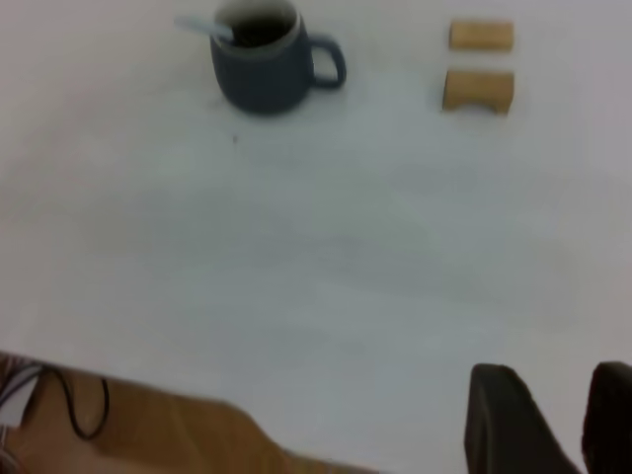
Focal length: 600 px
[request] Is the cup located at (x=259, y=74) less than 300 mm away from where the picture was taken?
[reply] nope
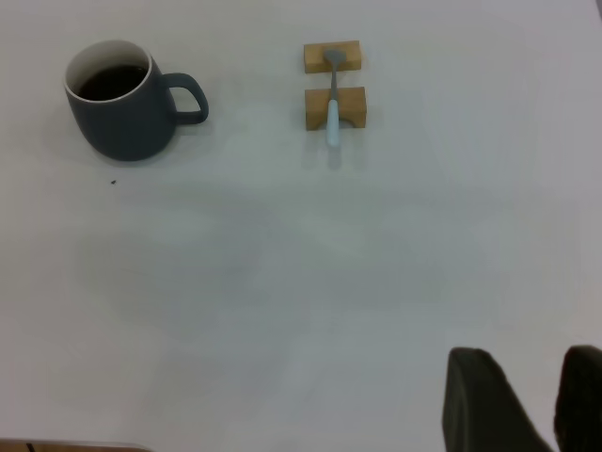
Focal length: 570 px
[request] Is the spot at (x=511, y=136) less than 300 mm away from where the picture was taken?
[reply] nope
